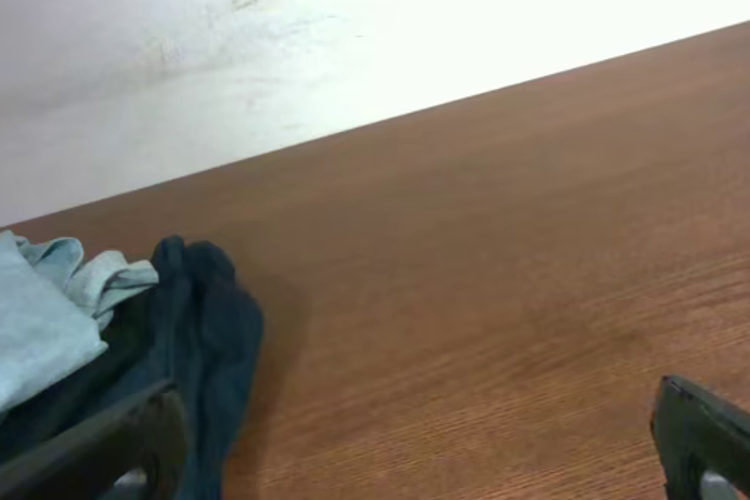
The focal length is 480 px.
Input: If this photo were flipped vertically, which side would the cloth at pixel [21, 334] be on, left or right?
1. right 2. left
Output: 2
Input: If the robot shifts sideways to the camera's left, does it go away from or toward the navy garment at pixel [205, 316]?
1. away from 2. toward
Output: 2
